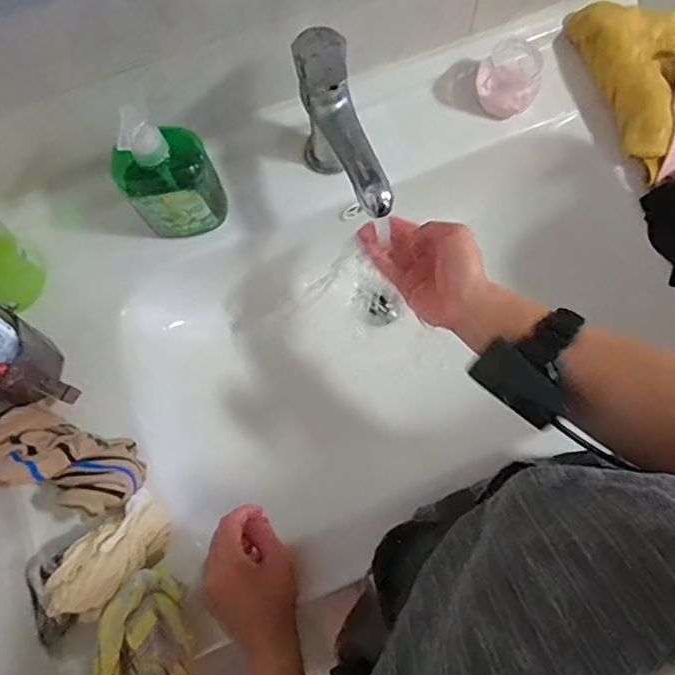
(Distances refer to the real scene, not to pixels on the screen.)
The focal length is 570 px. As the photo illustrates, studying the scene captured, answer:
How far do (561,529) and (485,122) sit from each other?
0.503 m

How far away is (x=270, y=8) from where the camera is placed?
533mm

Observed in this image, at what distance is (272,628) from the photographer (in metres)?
0.460

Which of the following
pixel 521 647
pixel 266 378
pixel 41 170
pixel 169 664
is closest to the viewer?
pixel 521 647

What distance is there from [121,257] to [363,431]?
0.334 m

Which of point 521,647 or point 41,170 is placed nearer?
point 521,647

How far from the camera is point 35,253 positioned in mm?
584

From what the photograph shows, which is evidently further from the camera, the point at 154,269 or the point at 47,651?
the point at 154,269

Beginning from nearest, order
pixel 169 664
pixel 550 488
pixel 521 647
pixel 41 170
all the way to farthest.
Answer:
pixel 521 647 → pixel 550 488 → pixel 169 664 → pixel 41 170

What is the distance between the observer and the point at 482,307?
454 mm

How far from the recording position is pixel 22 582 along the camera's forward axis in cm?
49.5

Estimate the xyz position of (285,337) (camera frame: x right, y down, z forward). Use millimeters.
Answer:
(-62, 0, 685)

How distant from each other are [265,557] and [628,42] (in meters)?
0.638

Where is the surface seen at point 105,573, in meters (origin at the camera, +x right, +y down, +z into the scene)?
(-0.189, 0.193, 0.478)

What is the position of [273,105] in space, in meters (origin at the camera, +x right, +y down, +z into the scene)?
(-0.067, -0.245, 0.603)

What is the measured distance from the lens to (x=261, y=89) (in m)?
0.591

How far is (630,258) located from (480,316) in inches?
9.60

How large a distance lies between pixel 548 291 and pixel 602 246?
0.240ft

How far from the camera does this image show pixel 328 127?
50.9cm

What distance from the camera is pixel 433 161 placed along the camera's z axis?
2.089 feet

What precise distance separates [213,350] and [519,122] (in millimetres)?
435

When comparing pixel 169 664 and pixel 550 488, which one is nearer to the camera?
pixel 550 488

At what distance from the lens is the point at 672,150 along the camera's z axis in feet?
1.906
